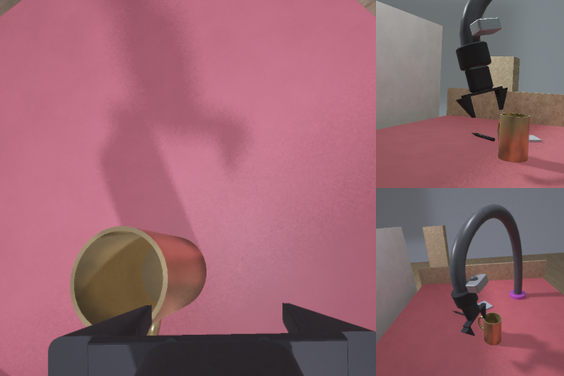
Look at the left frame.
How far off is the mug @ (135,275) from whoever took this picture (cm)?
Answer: I'd estimate 26.1cm.
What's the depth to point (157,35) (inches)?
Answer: Estimated at 13.4in.
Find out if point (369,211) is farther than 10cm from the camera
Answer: Yes.
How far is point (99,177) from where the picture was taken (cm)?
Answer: Somewhere near 31.7cm.
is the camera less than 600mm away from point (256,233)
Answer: Yes.
